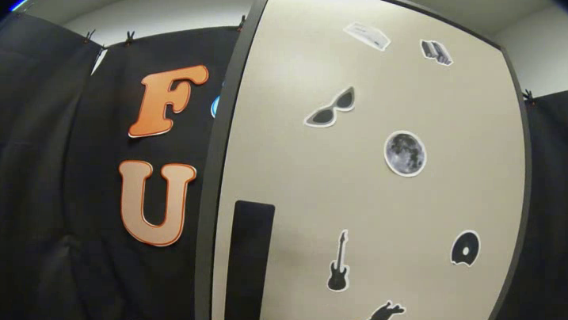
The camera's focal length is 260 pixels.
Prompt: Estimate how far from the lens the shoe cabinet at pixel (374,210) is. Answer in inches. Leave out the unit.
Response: 8.8

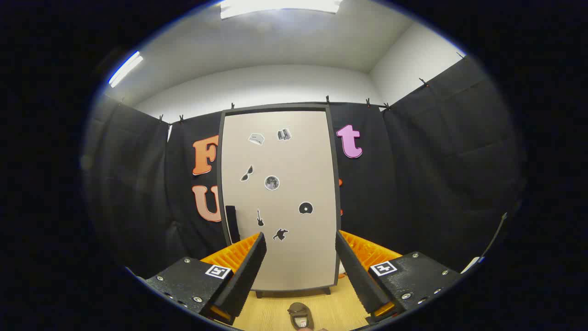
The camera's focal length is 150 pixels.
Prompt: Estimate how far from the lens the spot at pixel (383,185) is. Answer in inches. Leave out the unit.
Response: 44.4

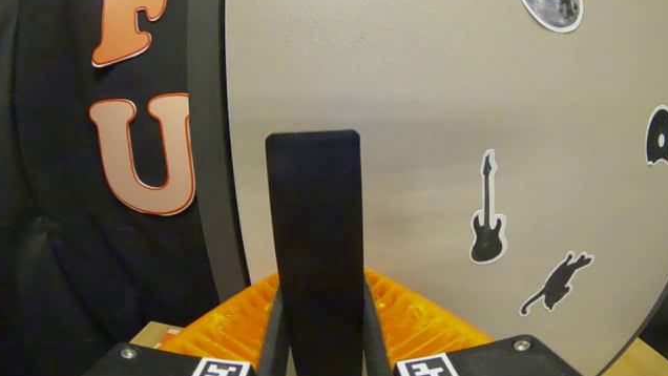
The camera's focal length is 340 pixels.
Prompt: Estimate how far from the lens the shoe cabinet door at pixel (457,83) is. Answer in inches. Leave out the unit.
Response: 5.9

